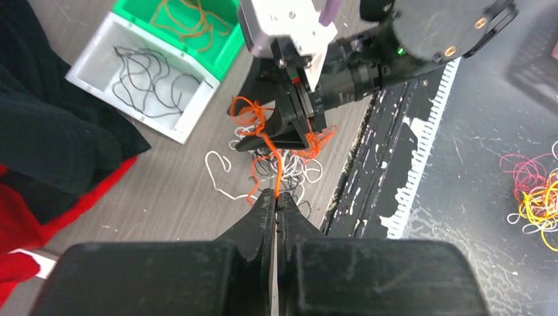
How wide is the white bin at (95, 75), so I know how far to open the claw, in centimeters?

12 cm or so.

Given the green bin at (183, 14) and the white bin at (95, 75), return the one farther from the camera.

The green bin is further away.

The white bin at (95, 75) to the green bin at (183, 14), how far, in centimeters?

Roughly 18 cm in a straight line.

